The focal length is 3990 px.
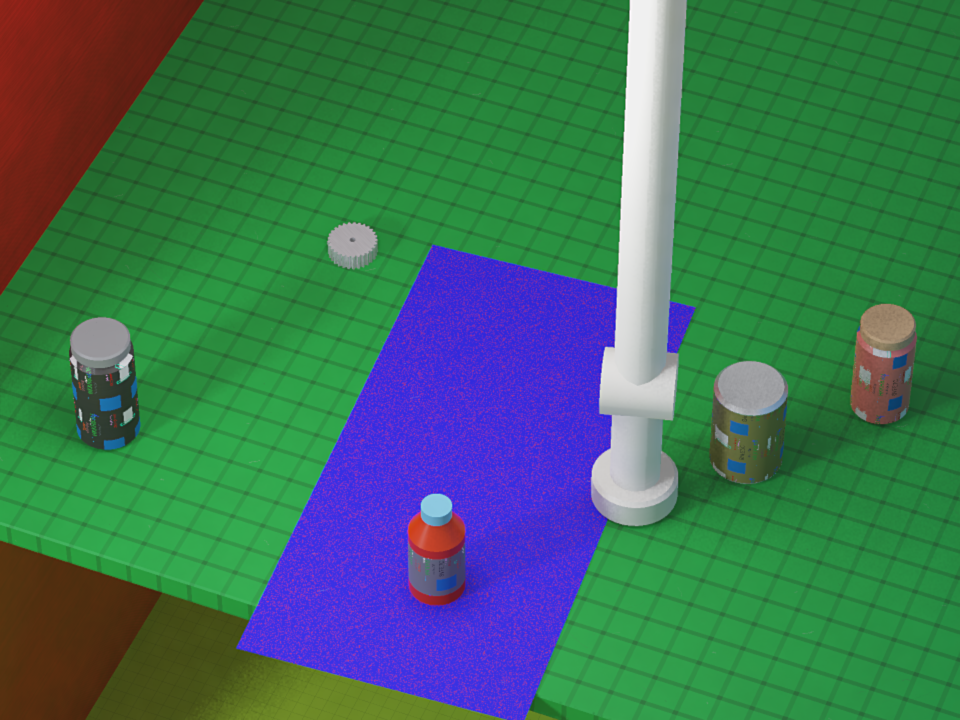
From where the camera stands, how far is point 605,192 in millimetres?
4318

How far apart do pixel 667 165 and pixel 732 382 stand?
0.36 m

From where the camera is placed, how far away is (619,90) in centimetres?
443.0

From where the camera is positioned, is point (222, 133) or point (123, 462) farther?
point (222, 133)

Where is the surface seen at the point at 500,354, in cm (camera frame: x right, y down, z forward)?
(2.1, -0.6, 414.9)

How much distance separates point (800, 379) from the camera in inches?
162.47

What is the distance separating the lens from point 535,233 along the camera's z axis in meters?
4.27

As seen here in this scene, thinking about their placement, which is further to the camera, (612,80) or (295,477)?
(612,80)

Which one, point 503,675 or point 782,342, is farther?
point 782,342

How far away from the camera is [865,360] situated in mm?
4021

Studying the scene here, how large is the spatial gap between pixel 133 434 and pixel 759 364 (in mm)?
639

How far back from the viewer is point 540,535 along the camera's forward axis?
3.98 metres

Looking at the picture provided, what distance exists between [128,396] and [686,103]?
2.553 ft

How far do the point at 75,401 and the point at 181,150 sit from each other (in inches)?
17.34

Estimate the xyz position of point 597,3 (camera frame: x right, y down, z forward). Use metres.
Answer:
(0.133, -0.405, 4.530)

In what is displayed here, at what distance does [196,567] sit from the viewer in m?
3.95

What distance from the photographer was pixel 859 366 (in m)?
4.04

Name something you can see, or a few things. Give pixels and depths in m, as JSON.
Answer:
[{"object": "gear", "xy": [352, 245], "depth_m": 4.236}]
